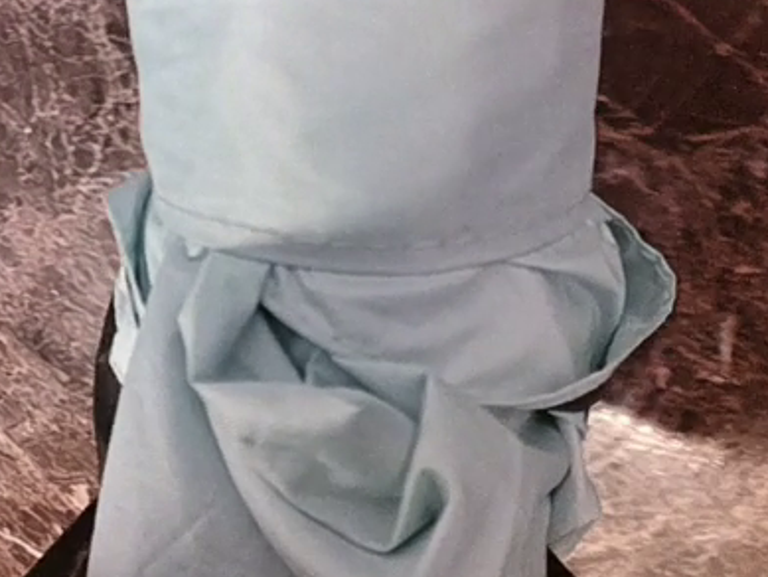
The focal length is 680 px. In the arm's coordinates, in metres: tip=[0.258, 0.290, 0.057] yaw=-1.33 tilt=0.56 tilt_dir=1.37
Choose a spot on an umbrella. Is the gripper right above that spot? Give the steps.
Umbrella: at (382, 287)
Where the gripper would land: (408, 401)
Offset right in the image ~ 0.013 m, after correcting for the viewing angle (in raw pixels, the point is left of the landing spot)
Offset up in the image ~ 0.044 m
Image right, in the arm's axes = (cos(yaw), sin(yaw)) = (cos(-1.33), sin(-1.33)) = (0.238, -0.971)
Image up, in the arm's axes = (-sin(yaw), cos(yaw)) = (0.971, 0.238)
Move = offset right * image right + offset up * image up = 0.013 * (0.238, -0.971) + 0.044 * (0.971, 0.238) = (0.046, -0.002) m
Goal = tip + move = (0.258, 0.290) + (0.046, -0.002) = (0.304, 0.288) m
Distance to move = sqrt(0.046**2 + (-0.002)**2) = 0.046 m
Lined up (within 0.02 m)? 0.046 >= 0.02, so no
